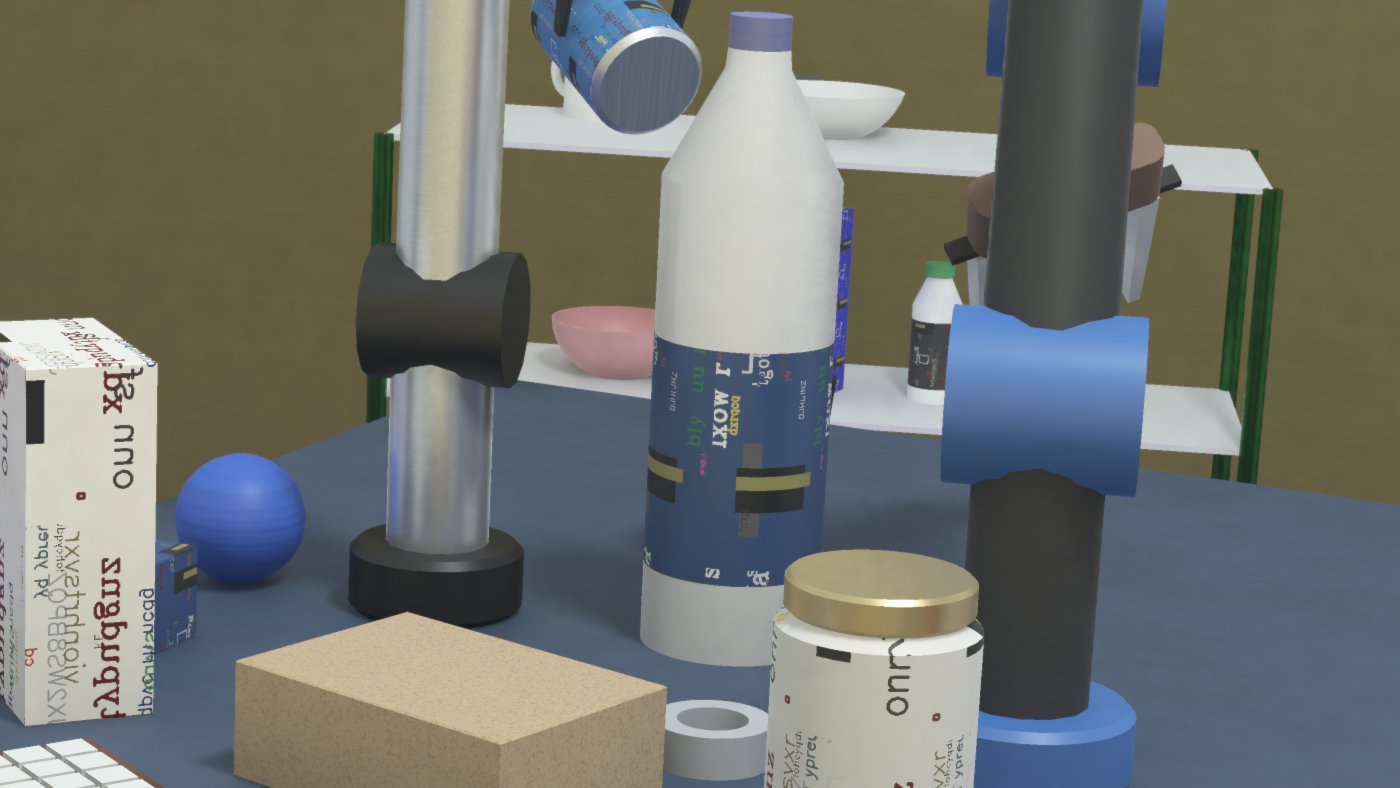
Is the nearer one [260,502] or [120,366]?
[120,366]

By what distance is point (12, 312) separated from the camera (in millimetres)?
4415

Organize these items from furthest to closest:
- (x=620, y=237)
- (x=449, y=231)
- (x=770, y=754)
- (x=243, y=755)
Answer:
(x=620, y=237) → (x=449, y=231) → (x=243, y=755) → (x=770, y=754)

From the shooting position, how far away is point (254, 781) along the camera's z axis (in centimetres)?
131.2

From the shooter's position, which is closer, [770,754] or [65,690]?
[770,754]

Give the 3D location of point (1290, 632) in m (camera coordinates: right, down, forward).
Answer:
(0.306, 0.124, 1.613)

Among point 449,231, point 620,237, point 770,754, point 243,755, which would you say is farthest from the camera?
point 620,237

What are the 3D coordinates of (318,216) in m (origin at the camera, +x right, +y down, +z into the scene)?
(-0.533, -0.248, 4.344)

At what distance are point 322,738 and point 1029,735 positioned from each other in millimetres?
298

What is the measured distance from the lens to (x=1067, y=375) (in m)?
1.299

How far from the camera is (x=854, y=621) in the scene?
3.799 feet

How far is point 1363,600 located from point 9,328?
73.8cm

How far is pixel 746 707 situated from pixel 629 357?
5.990 ft

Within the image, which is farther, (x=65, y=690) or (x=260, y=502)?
(x=260, y=502)

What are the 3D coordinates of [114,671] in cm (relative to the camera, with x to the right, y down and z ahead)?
(-26.0, 12.3, 138.1)

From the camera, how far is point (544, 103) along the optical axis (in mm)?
4282

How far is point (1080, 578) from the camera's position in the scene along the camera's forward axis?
4.363 feet

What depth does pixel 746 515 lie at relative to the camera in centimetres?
149.2

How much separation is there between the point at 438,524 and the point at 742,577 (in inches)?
6.28

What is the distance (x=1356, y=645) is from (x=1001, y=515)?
0.352 metres

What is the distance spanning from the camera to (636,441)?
1961 millimetres

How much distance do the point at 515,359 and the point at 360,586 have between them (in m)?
0.137

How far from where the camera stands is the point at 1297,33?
13.674 feet
